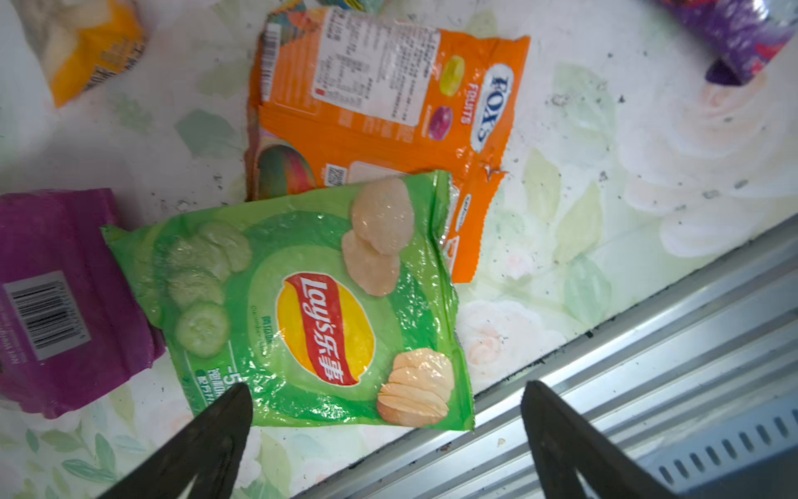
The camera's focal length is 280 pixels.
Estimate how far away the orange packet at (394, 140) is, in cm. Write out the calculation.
Real span ≈ 15.3 cm
Endpoints: (248, 112), (500, 161)
Span in the image = √((500 - 248)² + (161 - 112)²) = 257 px
Distance = focal length · real span / span in the image = 280 · 15.3 / 257 = 16.7 cm
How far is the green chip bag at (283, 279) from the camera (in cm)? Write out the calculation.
Real span ≈ 16.8 cm
Endpoints: (275, 198), (300, 426)
Span in the image = √((300 - 275)² + (426 - 198)²) = 229 px
Distance = focal length · real span / span in the image = 280 · 16.8 / 229 = 20.5 cm
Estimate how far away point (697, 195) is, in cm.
16.6
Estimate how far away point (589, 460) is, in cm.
7.0
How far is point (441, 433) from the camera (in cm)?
22.7
